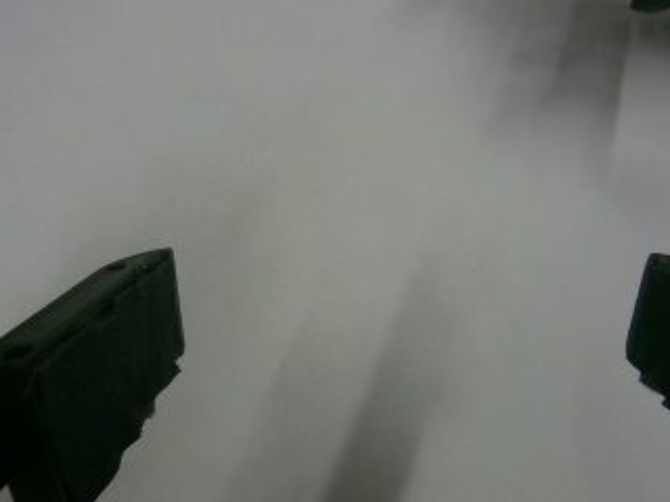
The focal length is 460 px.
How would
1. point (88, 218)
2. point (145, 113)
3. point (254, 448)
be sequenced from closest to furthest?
point (254, 448), point (88, 218), point (145, 113)

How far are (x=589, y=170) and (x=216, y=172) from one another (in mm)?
172

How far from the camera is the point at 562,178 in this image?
8.10 inches

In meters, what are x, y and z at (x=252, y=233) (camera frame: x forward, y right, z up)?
(0.166, -0.030, 0.006)

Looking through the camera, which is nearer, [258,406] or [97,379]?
[97,379]

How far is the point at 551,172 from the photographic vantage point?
20.6 cm

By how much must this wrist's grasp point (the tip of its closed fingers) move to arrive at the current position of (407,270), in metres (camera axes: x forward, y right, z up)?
(0.057, 0.011, 0.000)

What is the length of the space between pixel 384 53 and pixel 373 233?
104 mm

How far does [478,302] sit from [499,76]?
0.131 metres

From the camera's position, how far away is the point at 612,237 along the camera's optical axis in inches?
7.67

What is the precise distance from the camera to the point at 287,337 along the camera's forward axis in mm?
151

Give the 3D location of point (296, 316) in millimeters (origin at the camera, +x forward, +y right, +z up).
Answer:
(155, -13, -22)

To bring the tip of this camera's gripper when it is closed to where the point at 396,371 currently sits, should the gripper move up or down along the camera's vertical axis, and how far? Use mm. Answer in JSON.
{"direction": "down", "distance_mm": 33}

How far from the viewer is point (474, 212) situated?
0.617 feet

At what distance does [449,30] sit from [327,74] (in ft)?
0.267

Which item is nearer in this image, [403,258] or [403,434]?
[403,434]

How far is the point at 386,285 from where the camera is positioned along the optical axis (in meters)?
0.166

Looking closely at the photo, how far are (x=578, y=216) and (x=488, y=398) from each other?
0.098m

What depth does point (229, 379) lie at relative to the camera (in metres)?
0.142

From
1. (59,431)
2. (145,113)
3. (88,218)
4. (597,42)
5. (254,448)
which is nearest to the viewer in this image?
(59,431)

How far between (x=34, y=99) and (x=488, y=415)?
0.660 ft

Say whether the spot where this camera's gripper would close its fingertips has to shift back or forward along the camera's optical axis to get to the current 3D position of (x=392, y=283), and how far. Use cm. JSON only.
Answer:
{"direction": "forward", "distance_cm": 5.4}

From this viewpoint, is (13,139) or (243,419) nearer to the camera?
(243,419)

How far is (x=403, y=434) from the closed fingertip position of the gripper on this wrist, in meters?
0.059

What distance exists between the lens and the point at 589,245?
19.1 centimetres

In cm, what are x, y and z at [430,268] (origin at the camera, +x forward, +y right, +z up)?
(17.2, 3.7, -0.7)

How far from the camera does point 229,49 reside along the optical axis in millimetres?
207
